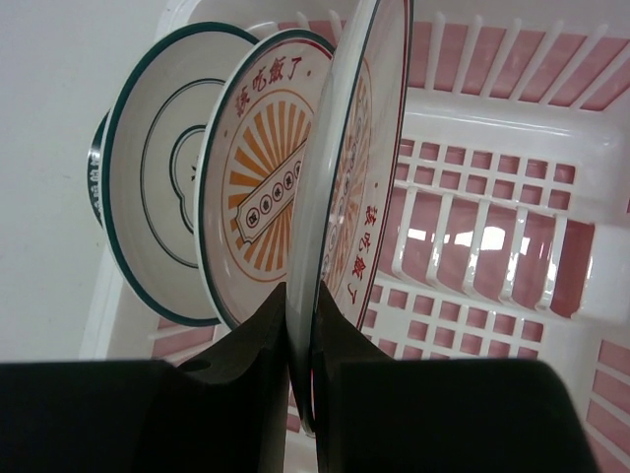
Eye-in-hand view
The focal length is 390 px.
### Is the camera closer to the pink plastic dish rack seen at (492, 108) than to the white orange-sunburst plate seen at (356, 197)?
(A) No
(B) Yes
A

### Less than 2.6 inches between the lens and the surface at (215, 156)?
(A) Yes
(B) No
B

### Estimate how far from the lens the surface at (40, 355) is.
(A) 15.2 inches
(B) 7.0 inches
A

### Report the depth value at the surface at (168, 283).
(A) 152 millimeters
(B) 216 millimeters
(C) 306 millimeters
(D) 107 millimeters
B

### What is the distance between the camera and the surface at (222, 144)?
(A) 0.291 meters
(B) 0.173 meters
B

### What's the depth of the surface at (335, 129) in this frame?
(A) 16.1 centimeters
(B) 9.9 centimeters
B

